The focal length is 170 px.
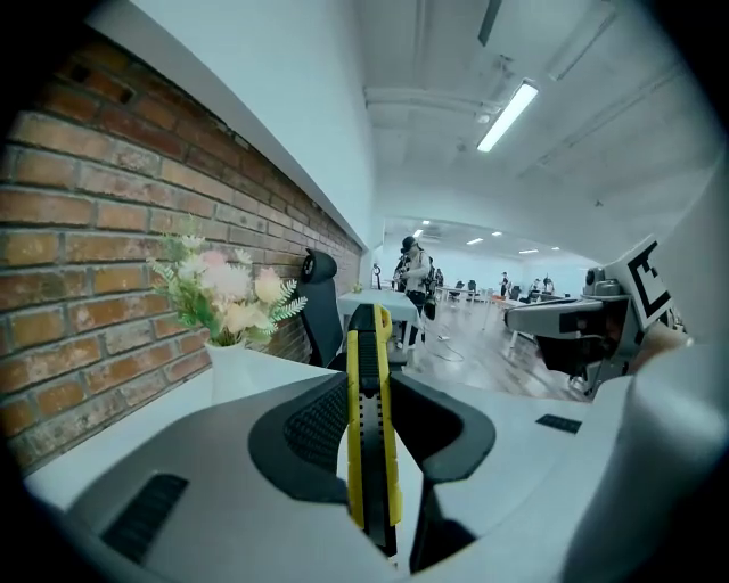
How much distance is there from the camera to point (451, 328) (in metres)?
3.281

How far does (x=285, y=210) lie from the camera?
2.215 feet

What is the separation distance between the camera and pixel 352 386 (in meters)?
0.097

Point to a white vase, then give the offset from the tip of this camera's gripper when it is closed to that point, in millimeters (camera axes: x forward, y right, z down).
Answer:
(234, 368), offset (88, -193, 57)

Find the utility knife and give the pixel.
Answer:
(367, 445)

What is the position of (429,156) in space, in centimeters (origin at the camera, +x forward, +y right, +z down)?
(229.0, 105.8, -218.8)

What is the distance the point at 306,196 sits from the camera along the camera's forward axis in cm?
83.3

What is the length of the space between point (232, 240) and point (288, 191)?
375 mm

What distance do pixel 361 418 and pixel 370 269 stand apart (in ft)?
9.253

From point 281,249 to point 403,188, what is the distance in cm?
264.6

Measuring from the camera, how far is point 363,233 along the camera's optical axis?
2031 millimetres

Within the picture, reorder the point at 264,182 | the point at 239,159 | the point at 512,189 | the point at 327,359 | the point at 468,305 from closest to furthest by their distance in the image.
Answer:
1. the point at 239,159
2. the point at 264,182
3. the point at 327,359
4. the point at 512,189
5. the point at 468,305

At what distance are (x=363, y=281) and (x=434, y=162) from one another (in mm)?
2425

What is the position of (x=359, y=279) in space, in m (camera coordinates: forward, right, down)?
(2.854, -0.093, -0.186)

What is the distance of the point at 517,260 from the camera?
4278 millimetres

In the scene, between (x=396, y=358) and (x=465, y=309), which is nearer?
(x=396, y=358)

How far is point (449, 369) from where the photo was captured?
178.5cm

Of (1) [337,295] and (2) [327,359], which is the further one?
(1) [337,295]

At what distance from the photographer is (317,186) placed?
674mm

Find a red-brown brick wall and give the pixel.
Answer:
(80, 229)
